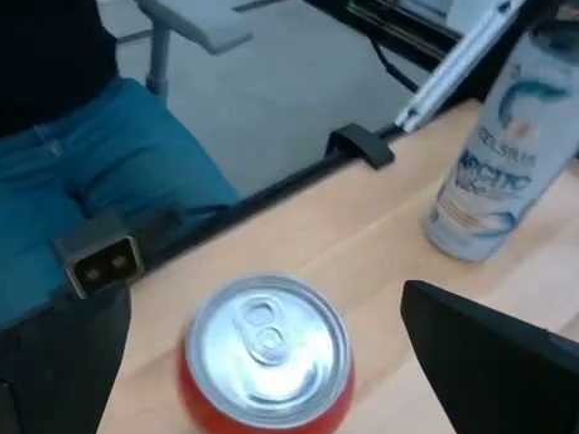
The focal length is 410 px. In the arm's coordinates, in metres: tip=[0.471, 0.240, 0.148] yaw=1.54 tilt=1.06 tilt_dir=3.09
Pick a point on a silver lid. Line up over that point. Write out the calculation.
Silver lid: pixel (266, 336)
Going straight down, the gripper lands at: (259, 350)
Offset right in the picture ~ 0.003 m
Offset up in the picture ~ 0.005 m
Picture right, in the arm's axes = (cos(yaw), sin(yaw)) = (cos(1.54), sin(1.54)) = (0.031, 1.000)
Picture up, in the arm's axes = (-sin(yaw), cos(yaw)) = (-1.000, 0.031)
Move = offset right * picture right + offset up * picture up = 0.003 * (0.031, 1.000) + 0.005 * (-1.000, 0.031) = (-0.005, 0.003) m
Goal = tip + move = (0.471, 0.240) + (-0.005, 0.003) = (0.466, 0.243) m
Distance to move = sqrt((-0.005)**2 + 0.003**2) = 0.006 m
Lined up before the move (within 0.02 m)? 0.006 < 0.02, so yes
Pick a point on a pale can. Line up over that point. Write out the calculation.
Pale can: pixel (508, 160)
Going straight down, the gripper lands at: (259, 350)
Offset right in the picture ~ 0.154 m
Offset up in the picture ~ 0.128 m
Picture right, in the arm's axes = (cos(yaw), sin(yaw)) = (cos(1.54), sin(1.54)) = (0.031, 1.000)
Picture up, in the arm's axes = (-sin(yaw), cos(yaw)) = (-1.000, 0.031)
Move = offset right * picture right + offset up * picture up = 0.154 * (0.031, 1.000) + 0.128 * (-1.000, 0.031) = (-0.123, 0.158) m
Goal = tip + move = (0.471, 0.240) + (-0.123, 0.158) = (0.348, 0.398) m
Distance to move = sqrt((-0.123)**2 + 0.158**2) = 0.200 m
Lined up before the move (within 0.02 m)? 0.200 >= 0.02, so no
